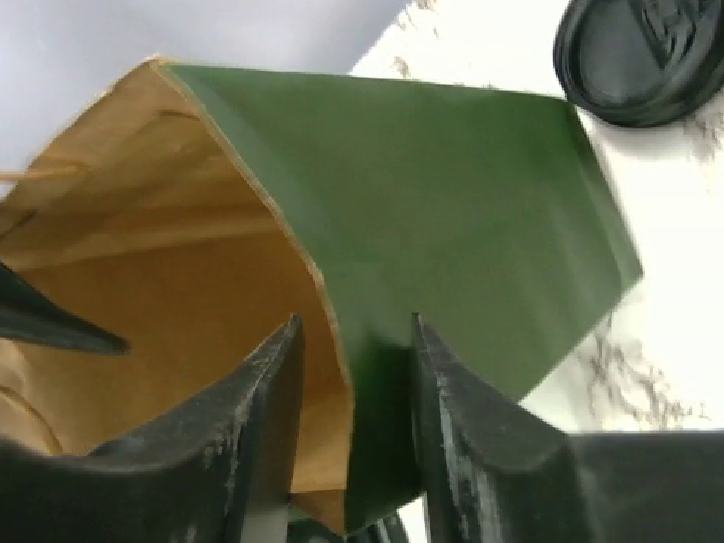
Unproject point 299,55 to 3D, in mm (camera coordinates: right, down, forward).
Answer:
(-57, -196, 521)

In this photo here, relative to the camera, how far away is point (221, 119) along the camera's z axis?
0.423ft

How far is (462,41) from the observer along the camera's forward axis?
0.430 m

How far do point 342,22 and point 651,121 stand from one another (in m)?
0.300

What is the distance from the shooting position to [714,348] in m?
0.294

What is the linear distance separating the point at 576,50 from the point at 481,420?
0.303 meters

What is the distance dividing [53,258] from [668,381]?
30.5cm

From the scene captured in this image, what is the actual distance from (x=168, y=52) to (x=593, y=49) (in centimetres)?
33.4

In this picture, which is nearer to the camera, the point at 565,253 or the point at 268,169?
the point at 268,169

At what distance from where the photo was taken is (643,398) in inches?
12.42

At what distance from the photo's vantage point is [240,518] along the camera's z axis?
7.9 centimetres

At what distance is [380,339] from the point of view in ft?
0.453

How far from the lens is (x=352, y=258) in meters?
0.142

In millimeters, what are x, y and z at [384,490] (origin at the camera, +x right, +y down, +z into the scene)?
(5, 49, 131)

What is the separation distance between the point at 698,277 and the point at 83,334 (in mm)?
294

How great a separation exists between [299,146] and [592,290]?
0.169 metres

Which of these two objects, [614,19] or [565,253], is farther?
[614,19]

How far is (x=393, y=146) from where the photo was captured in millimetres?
173

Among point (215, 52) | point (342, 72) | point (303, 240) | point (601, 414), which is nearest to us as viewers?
point (303, 240)

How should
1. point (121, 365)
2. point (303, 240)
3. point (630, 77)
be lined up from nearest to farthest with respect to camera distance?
point (303, 240)
point (121, 365)
point (630, 77)

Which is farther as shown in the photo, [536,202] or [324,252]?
[536,202]

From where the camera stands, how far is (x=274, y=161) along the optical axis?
136mm

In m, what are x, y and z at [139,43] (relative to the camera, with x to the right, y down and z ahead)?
(-0.178, -0.182, 0.459)
